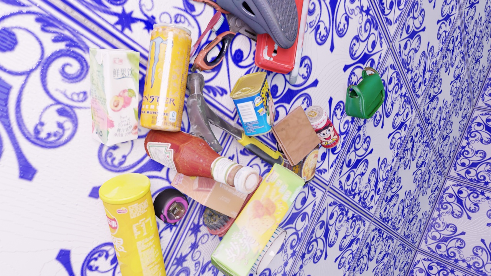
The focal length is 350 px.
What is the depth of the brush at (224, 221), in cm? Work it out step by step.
Edge pixels: (260, 175), (218, 236)
Actual span parallel to the image plane ≈ 14.6 cm
Span in pixels = sqrt((260 - 218)^2 + (236 - 175)^2) = 74 px
Depth = focal length * actual span / span in pixels = 350 * 14.6 / 74 = 69.1 cm
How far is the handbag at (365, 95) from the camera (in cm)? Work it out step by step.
Edge pixels: (366, 67), (366, 118)
Actual span parallel to the image plane ≈ 14.8 cm
Span in pixels = 118 - 67 = 51 px
Depth = focal length * actual span / span in pixels = 350 * 14.8 / 51 = 101.6 cm
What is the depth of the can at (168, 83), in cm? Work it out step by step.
Edge pixels: (172, 24), (159, 129)
Actual span parallel to the image plane ≈ 15.2 cm
Span in pixels = sqrt((172 - 159)^2 + (129 - 24)^2) = 106 px
Depth = focal length * actual span / span in pixels = 350 * 15.2 / 106 = 50.2 cm
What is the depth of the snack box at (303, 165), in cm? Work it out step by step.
Edge pixels: (277, 147), (319, 147)
Actual span parallel to the image plane ≈ 10.3 cm
Span in pixels = 319 - 277 = 42 px
Depth = focal length * actual span / span in pixels = 350 * 10.3 / 42 = 85.8 cm
